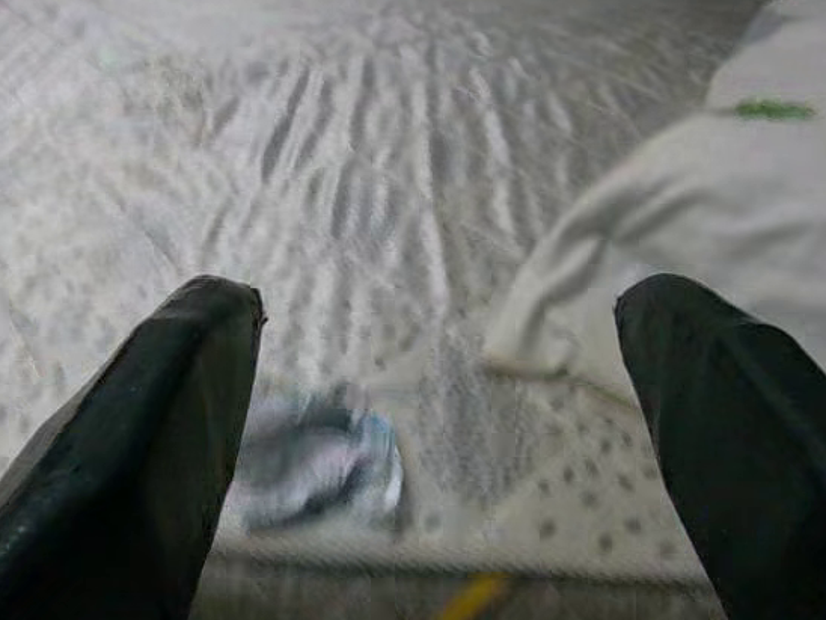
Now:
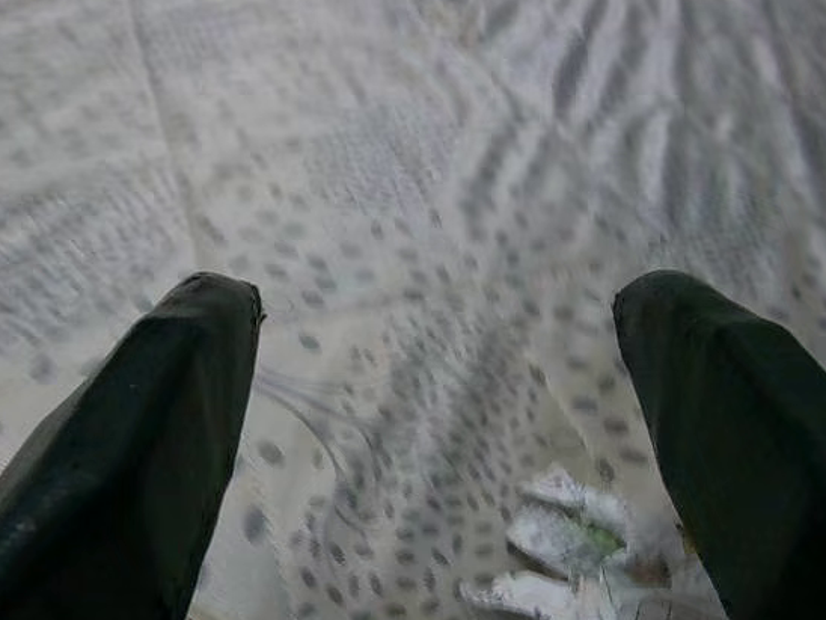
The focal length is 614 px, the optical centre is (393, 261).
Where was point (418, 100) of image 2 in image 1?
[164, 196]
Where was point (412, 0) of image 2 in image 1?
[158, 115]
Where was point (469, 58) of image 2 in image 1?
[201, 154]
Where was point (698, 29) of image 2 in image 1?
[375, 86]
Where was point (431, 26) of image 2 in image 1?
[175, 134]
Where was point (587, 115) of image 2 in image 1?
[285, 176]
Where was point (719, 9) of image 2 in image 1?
[393, 65]
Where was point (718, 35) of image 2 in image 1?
[389, 87]
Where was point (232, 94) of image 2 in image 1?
[27, 227]
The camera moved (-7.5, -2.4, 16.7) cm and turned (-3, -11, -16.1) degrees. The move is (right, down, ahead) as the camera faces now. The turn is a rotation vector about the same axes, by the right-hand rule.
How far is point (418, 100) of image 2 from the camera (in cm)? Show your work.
Same point in image 1: (164, 196)
Lens distortion: small
Corrected for the turn = (164, 196) rotated by (3, 11, 16.1) degrees = (318, 125)
Parallax in x = 318 − 418 = -100 px
Pixels from centre = 318 − 393 = -75 px
Depth = (focal length × move right − pixels from centre × move ahead) ÷ parallax = (614 × (-7.5) − (-75) × 16.7) ÷ (-100) = (-4605 − (-1252.5)) ÷ (-100) = -3352.5 ÷ (-100) = 33.5 cm
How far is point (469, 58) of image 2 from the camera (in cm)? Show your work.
Same point in image 1: (201, 154)
Lens distortion: small
Corrected for the turn = (201, 154) rotated by (3, 11, 16.1) degrees = (362, 93)
Parallax in x = 362 − 469 = -107 px
Pixels from centre = 362 − 393 = -31 px
Depth = (focal length × move right − pixels from centre × move ahead) ÷ parallax = (614 × (-7.5) − (-31) × 16.7) ÷ (-107) = (-4605 − (-517.7)) ÷ (-107) = -4087.3 ÷ (-107) = 38.2 cm
